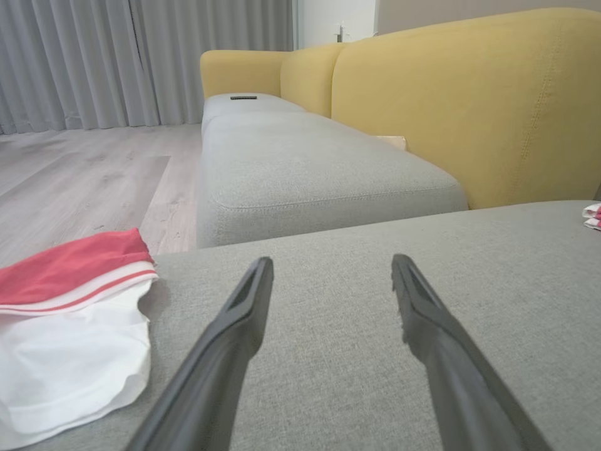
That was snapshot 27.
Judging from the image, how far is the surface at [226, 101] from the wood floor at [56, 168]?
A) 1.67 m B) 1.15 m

B) 1.15 m

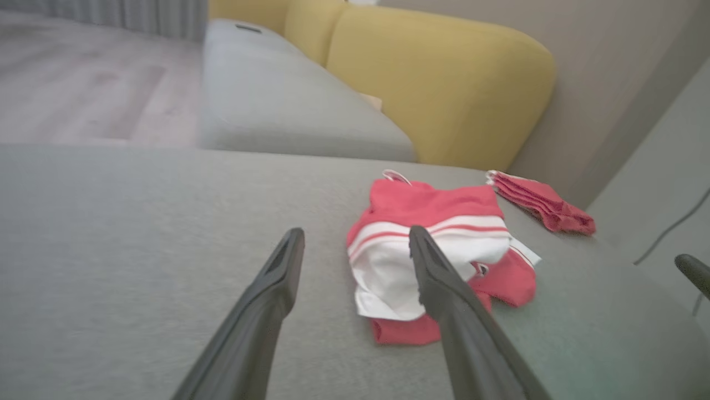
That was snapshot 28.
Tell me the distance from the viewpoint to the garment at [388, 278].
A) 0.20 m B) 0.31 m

A) 0.20 m

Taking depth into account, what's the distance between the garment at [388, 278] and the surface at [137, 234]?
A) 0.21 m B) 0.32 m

A) 0.21 m

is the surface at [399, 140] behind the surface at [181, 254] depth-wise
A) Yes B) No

A) Yes

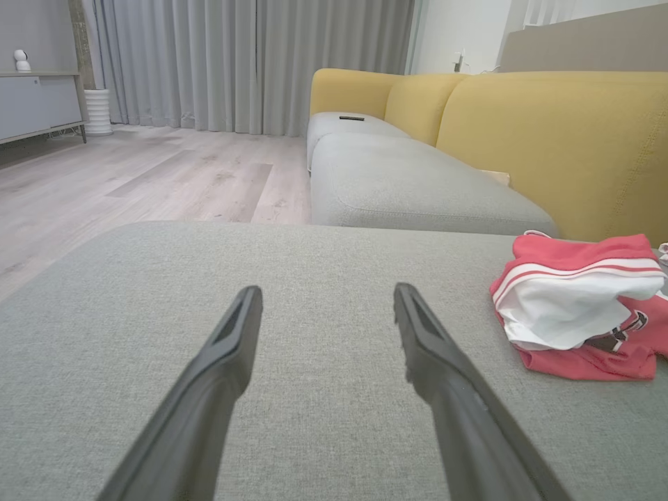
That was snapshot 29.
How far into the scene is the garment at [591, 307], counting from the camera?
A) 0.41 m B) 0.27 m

B) 0.27 m

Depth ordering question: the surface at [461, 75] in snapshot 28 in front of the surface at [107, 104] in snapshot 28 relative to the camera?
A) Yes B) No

A) Yes

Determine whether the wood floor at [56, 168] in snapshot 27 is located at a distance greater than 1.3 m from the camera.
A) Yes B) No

A) Yes

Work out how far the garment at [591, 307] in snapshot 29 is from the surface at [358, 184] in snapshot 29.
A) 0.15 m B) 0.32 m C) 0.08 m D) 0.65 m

D) 0.65 m

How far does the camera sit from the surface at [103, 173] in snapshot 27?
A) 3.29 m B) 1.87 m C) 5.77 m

B) 1.87 m

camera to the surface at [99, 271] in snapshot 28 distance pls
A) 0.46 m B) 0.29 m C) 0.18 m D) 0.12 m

C) 0.18 m

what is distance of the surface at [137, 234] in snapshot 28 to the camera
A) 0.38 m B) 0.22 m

B) 0.22 m

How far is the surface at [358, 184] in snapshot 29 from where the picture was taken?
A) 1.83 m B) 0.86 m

B) 0.86 m

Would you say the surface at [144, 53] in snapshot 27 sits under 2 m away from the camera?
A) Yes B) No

B) No

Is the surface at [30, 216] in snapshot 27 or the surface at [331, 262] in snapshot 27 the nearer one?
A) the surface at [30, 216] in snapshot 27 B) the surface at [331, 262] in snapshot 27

B) the surface at [331, 262] in snapshot 27

